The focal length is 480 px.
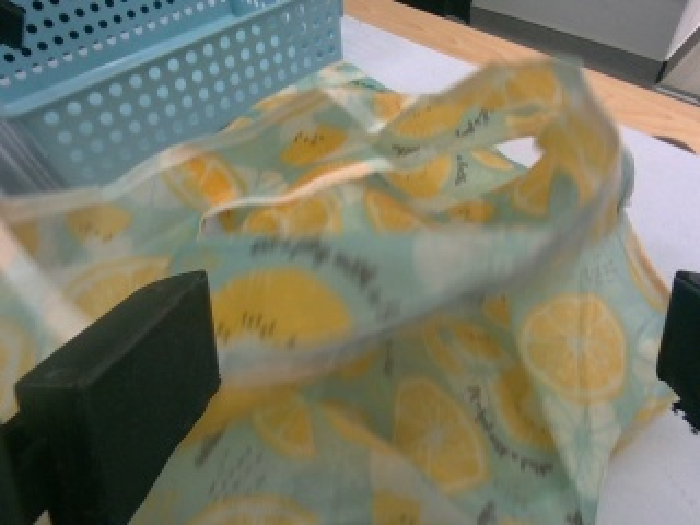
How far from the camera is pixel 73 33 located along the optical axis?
1.604 feet

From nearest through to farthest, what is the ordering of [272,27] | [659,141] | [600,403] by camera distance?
[600,403]
[659,141]
[272,27]

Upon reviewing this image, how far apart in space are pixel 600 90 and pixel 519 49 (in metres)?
0.107

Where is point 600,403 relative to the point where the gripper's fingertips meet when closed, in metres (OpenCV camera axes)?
(0.089, 0.055, 0.085)

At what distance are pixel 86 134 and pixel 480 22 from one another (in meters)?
1.849

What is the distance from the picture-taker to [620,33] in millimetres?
1467

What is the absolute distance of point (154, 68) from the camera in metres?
0.349

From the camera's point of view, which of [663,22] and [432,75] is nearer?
[432,75]

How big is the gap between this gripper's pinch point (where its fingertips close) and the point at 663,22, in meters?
1.723

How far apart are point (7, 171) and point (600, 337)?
0.458 metres

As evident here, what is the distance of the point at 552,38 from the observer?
1640 mm

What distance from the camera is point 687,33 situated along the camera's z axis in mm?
1442

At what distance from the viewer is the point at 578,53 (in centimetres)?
159.6

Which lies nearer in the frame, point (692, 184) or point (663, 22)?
point (692, 184)

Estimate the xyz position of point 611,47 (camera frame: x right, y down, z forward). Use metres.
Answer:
(0.872, -0.720, 1.504)

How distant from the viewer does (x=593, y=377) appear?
0.201 metres

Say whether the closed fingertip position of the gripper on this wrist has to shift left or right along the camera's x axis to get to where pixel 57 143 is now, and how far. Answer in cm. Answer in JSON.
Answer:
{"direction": "left", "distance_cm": 21.5}

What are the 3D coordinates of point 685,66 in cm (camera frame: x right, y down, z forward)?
(113.8, -66.5, 150.3)

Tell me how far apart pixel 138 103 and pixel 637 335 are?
1.164ft

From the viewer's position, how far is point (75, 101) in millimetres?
329

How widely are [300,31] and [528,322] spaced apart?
12.86 inches

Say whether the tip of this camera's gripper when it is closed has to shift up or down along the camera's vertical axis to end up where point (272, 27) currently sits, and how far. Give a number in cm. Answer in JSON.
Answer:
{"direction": "up", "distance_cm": 19.8}

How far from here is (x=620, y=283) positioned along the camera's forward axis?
0.222 metres

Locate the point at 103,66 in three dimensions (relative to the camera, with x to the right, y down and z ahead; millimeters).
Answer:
(-252, -202, 513)

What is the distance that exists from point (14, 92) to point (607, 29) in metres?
1.659

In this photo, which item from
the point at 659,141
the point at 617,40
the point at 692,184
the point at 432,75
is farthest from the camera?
the point at 617,40

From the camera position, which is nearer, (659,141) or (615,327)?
(615,327)
